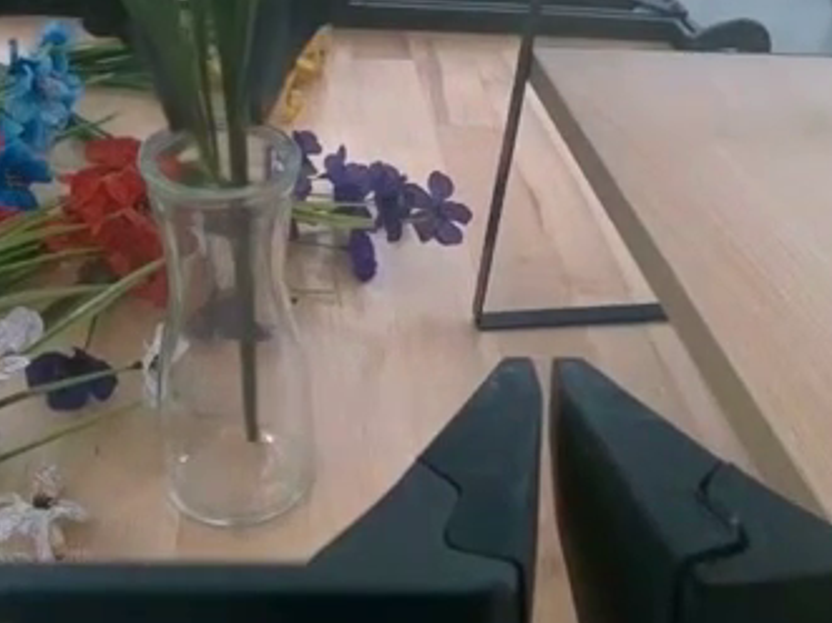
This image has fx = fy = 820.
(1) How far in front of the end effector tip, along its axis, is the vase (inches)?
Solution: Close to 5.8 inches.
(2) left or right to line up w/ the vase?
Solution: Going by the photo, left.
